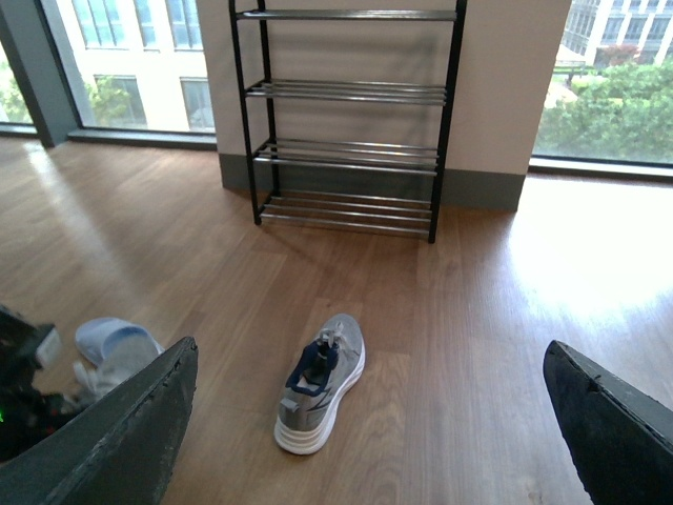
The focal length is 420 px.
**How far from the slipper located at column 99, row 336 is the shoe located at column 330, row 365 (millimetres)? No need to be exact.**
407 millimeters

**What distance separates the rack located at column 370, row 213 from the camera (millimetres)? No need to be exact.**
1261 millimeters

**Which has the larger depth value, the shoe located at column 330, row 365 or the slipper located at column 99, row 336?**
The slipper

